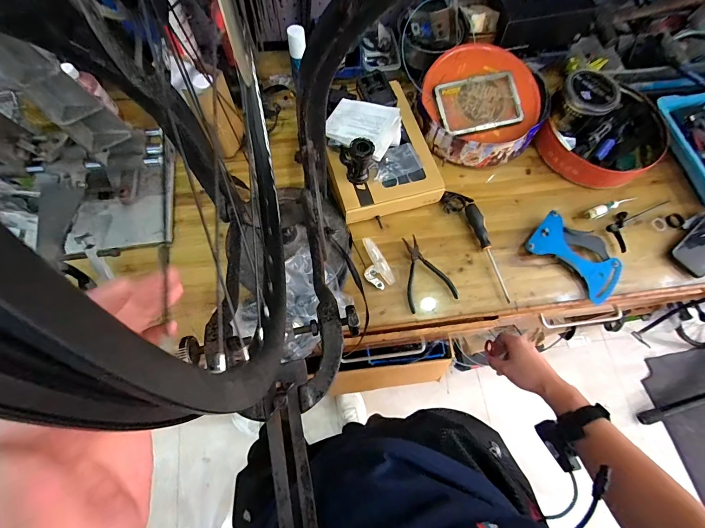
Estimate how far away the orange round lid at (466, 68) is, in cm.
74.9
